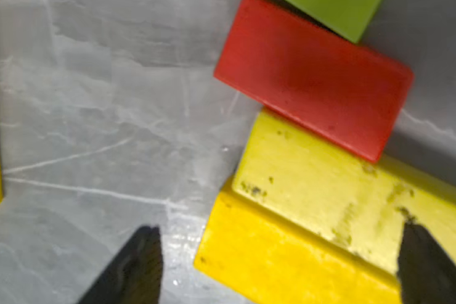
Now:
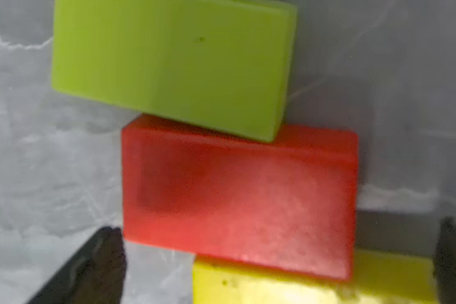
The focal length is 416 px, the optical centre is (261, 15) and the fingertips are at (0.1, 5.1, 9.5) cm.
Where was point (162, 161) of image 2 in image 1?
[269, 28]
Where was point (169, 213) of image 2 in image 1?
[257, 68]
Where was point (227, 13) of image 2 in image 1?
out of view
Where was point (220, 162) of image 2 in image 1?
[311, 45]
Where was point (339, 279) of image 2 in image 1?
[368, 158]
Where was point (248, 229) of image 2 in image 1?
[312, 99]
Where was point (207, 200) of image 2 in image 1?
[290, 69]
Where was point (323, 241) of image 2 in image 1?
[365, 127]
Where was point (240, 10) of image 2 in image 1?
out of view
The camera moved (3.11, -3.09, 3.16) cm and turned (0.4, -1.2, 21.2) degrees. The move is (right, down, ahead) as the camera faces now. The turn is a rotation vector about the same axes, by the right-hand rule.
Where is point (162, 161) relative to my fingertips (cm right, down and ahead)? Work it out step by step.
Match in image 1: (269, 28)
Lens distortion: small
With the camera's turn undone = (269, 28) rotated by (-0.4, 1.2, -21.2) degrees = (282, 25)
Shift in y = 25 - 161 = -136 px
Pixels from centre = 25 - 15 = 10 px
Depth = (focal length * move down - pixels from centre * move ahead) / shift = (416 * (-3.09) - 10 * 3.16) / (-136) = (-1285.44 - 31.6) / (-136) = -1317.04 / (-136) = 9.7 cm
Right of the camera ≈ -2.3 cm
Down from the camera ≈ 3.2 cm
From the fingertips = (right, down, depth) - fingertips = (-2.3, 3.2, 9.7) - (0.1, 5.1, 9.5) = (-2.4, -1.9, 0.2) cm
If I closed now, would that point be between the fingertips? maybe
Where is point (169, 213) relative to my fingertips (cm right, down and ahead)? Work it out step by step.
Match in image 1: (257, 68)
Lens distortion: small
With the camera's turn undone = (257, 68) rotated by (-0.4, 1.2, -21.2) degrees = (286, 67)
Shift in y = 67 - 213 = -146 px
Pixels from centre = 67 - 15 = 52 px
Depth = (focal length * move down - pixels from centre * move ahead) / shift = (416 * (-3.09) - 52 * 3.16) / (-146) = (-1285.44 - 164.32) / (-146) = -1449.76 / (-146) = 9.9 cm
Right of the camera ≈ -2.2 cm
Down from the camera ≈ 4.4 cm
From the fingertips = (right, down, depth) - fingertips = (-2.2, 4.4, 9.9) - (0.1, 5.1, 9.5) = (-2.3, -0.7, 0.4) cm
If I closed now, would that point be between the fingertips? maybe
